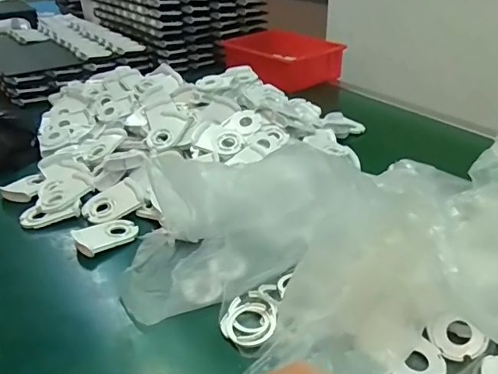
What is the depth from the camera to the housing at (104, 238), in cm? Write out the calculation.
Edge pixels: (75, 245), (138, 229)
True size across the view ≈ 8.8 cm
Apparent size = √((138 - 75)² + (245 - 229)²) = 65 px
Focal length ≈ 460 px
Depth = focal length · true size / apparent size = 460 · 8.8 / 65 = 62.3 cm
